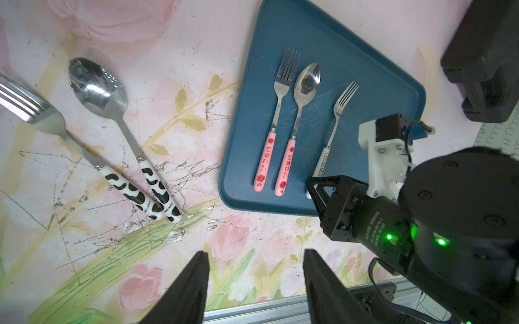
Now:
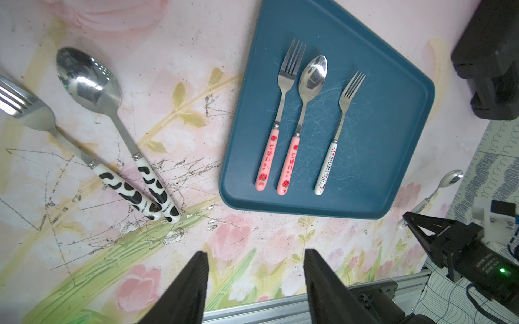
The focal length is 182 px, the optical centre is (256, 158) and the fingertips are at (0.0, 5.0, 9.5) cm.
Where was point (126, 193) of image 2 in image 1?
[130, 193]
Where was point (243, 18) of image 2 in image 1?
[241, 29]
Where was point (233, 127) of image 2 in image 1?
[232, 130]
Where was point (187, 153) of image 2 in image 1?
[188, 155]
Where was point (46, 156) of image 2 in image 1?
[56, 158]
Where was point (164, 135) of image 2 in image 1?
[166, 138]
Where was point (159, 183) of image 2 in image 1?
[161, 184]
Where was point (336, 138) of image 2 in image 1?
[329, 144]
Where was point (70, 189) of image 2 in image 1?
[77, 190]
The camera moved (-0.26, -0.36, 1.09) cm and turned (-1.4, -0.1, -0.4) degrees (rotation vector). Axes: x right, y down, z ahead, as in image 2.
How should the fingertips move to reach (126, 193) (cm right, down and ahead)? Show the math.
In image 1: (130, 193)
Lens distortion: small
Corrected for the turn = (130, 193) rotated by (1.4, 0.1, 0.4) degrees = (131, 187)
Shift in y = 187 − 193 = -6 px, too small to triangulate
Depth by eye ≈ 19.1 cm
Right of the camera ≈ -13.7 cm
Down from the camera ≈ 3.5 cm
From the fingertips = (right, down, depth) − fingertips = (-13.7, 3.5, 19.1) − (0.0, 5.0, 9.5) = (-13.7, -1.5, 9.6) cm
Between the fingers? no
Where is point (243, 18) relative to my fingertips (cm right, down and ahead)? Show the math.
In image 1: (241, 29)
Lens distortion: small
Corrected for the turn = (241, 29) rotated by (1.4, 0.1, 0.4) degrees = (242, 22)
Shift in y = 22 − 18 = 4 px, too small to triangulate
Depth by eye ≈ 20.2 cm
Right of the camera ≈ -1.4 cm
Down from the camera ≈ -14.6 cm
From the fingertips = (right, down, depth) − fingertips = (-1.4, -14.6, 20.2) − (0.0, 5.0, 9.5) = (-1.4, -19.6, 10.7) cm
Between the fingers? no
